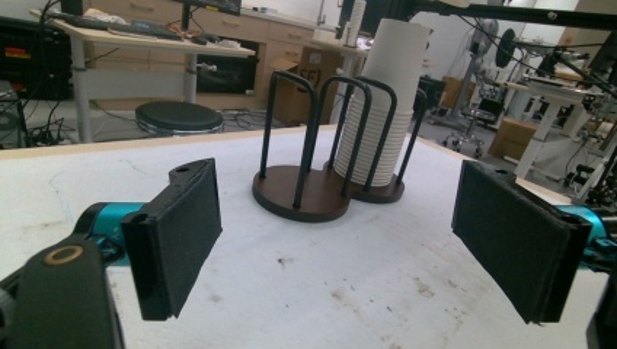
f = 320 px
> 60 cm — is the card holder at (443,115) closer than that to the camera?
I can't tell, because I don't see any card holder.
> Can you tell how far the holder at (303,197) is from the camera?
33 cm or so.
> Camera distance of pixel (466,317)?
Somewhere near 23 cm.
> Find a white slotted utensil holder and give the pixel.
I can't find the white slotted utensil holder in this picture.
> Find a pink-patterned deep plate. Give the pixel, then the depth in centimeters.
This image doesn't seem to have a pink-patterned deep plate in it.
